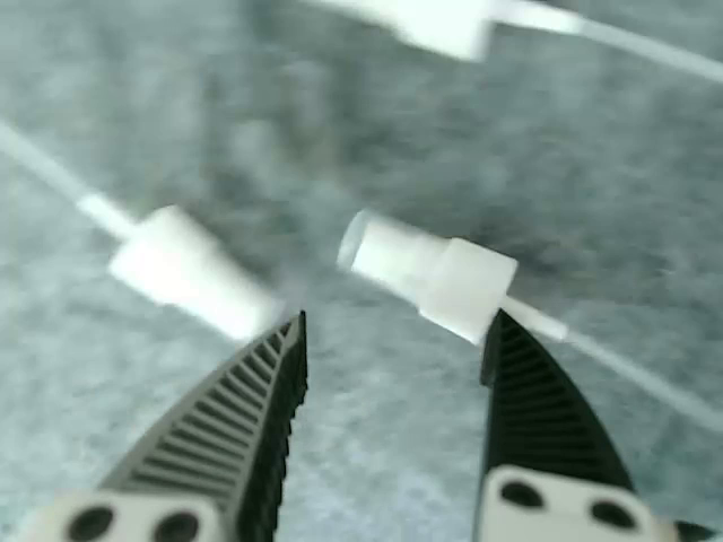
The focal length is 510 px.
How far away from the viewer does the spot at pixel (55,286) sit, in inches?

Roughly 6.0 in.

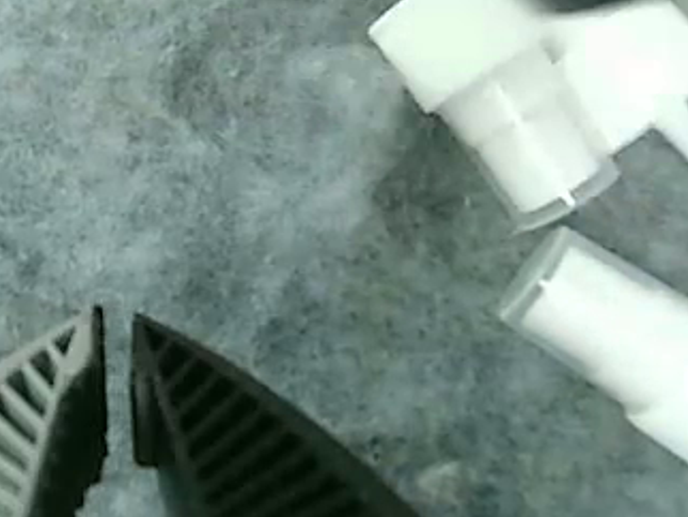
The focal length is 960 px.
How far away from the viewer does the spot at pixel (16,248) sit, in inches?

Roughly 5.6 in.

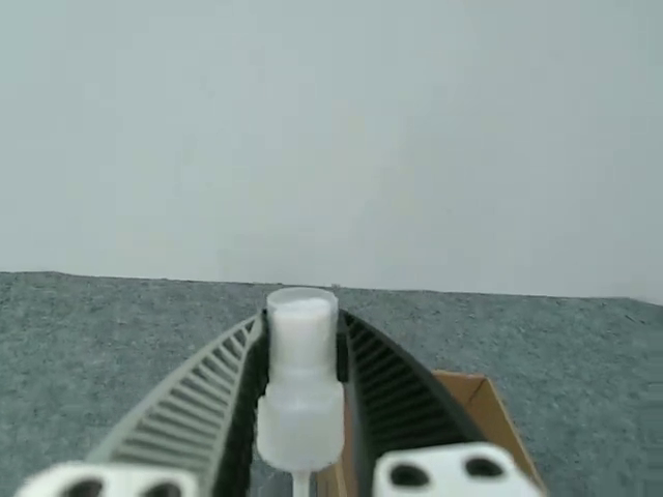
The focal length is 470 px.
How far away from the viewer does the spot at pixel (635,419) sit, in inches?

Roughly 20.1 in.

